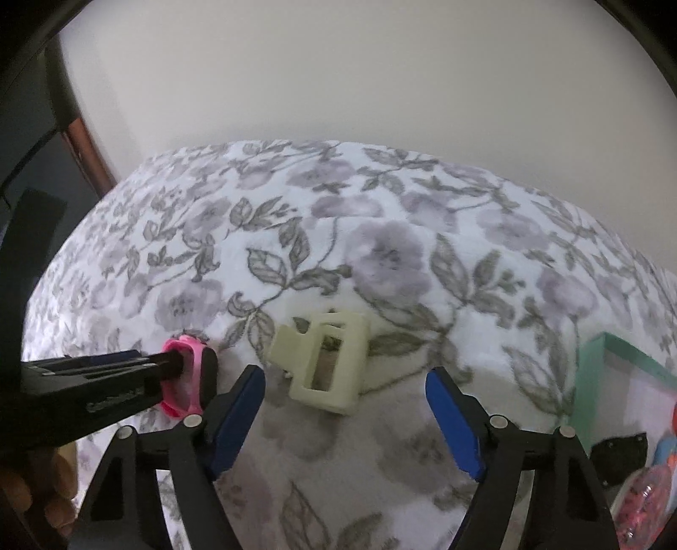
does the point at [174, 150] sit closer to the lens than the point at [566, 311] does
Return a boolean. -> False
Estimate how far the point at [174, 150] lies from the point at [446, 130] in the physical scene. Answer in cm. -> 58.4
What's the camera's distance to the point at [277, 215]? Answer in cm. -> 23.6
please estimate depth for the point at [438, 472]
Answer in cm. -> 11.1
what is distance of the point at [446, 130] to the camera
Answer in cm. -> 25.4
